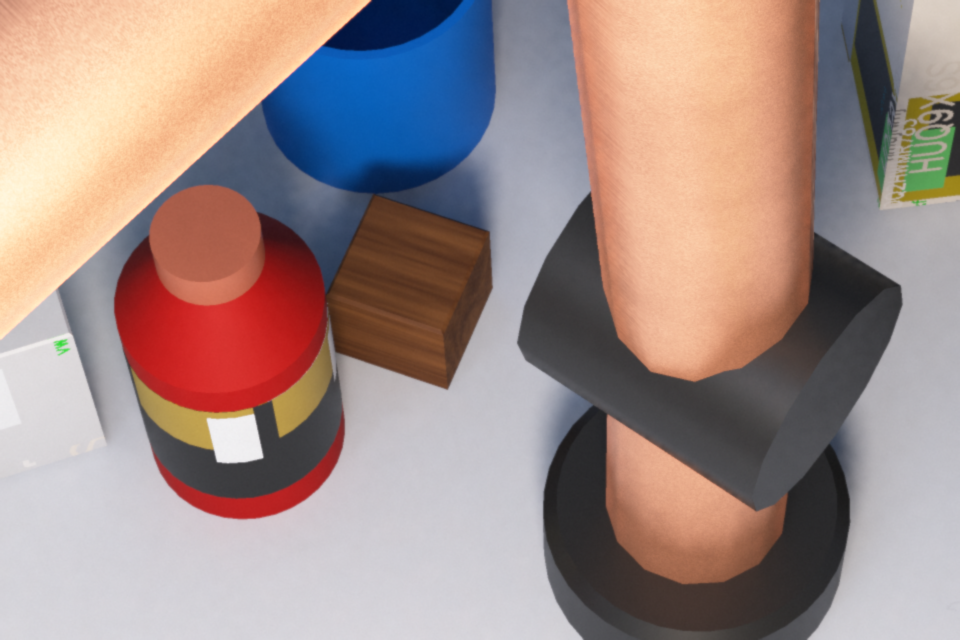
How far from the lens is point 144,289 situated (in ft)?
2.793

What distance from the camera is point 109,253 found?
3.184 ft

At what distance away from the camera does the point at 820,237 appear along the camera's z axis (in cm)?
78.3

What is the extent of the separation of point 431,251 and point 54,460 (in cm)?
13.0

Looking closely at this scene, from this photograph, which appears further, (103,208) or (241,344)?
(241,344)

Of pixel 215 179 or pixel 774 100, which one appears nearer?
pixel 774 100

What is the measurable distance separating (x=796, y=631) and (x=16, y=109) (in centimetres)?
47.1

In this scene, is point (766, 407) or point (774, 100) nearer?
point (774, 100)

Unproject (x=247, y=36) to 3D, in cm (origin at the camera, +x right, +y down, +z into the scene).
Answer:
(-3.5, -4.2, 46.6)

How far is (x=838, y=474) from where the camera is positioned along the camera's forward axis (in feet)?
2.923

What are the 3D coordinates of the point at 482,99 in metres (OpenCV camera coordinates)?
(0.001, -0.069, 0.969)

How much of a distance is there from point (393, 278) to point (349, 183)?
0.064 meters

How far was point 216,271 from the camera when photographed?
2.716ft

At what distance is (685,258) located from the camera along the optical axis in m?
0.694

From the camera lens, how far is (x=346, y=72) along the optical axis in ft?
3.005

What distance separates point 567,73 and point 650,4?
1.329 ft

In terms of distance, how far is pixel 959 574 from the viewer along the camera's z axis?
91.1cm

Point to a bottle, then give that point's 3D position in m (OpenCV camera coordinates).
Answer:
(231, 355), at (-0.068, 0.010, 0.847)
